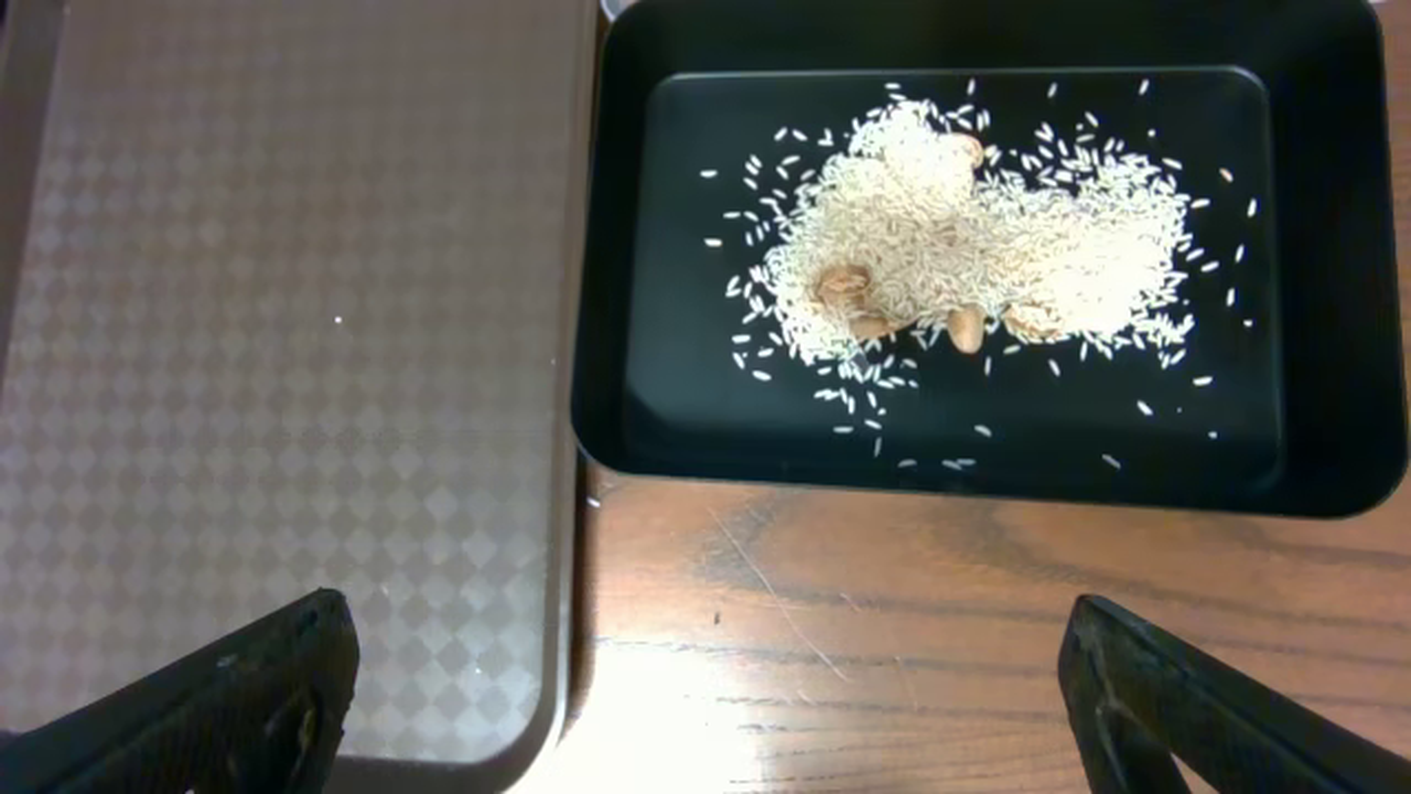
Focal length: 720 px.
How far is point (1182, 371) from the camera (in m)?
0.27
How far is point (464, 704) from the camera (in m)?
0.29
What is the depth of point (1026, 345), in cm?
27.6
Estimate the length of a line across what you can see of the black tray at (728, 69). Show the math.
True span ≈ 27.0 cm
Edge pixels: (587, 258), (1394, 258)
Span in pixels = 1394 − 587 = 807 px
